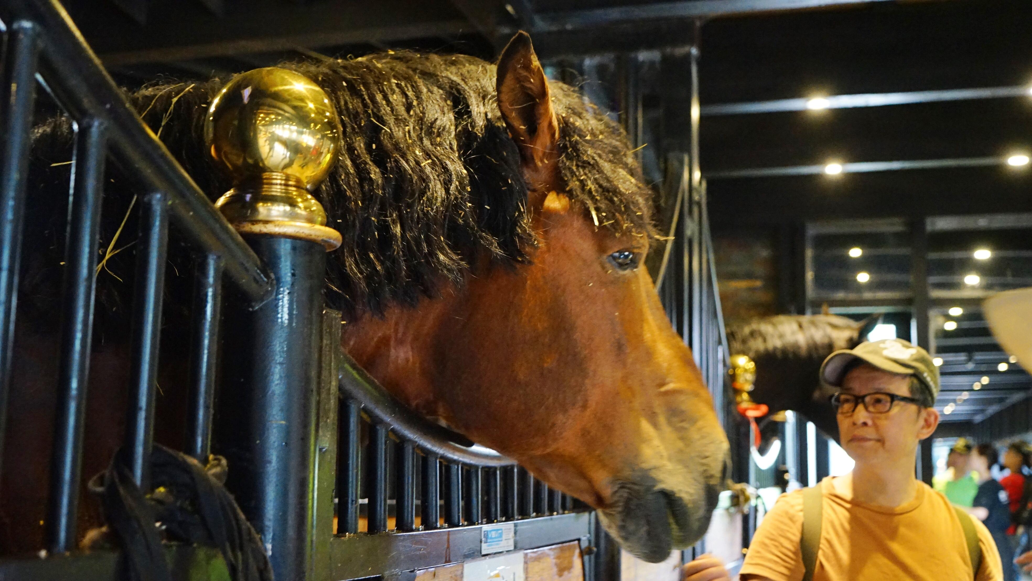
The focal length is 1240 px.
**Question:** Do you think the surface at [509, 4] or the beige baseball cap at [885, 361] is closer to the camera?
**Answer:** The beige baseball cap at [885, 361]

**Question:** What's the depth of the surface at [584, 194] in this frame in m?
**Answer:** 1.57 m

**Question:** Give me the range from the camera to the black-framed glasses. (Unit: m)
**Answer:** 2.11 m

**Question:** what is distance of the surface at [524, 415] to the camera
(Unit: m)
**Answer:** 1.52 m

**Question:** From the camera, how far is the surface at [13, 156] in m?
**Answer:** 1.00 m

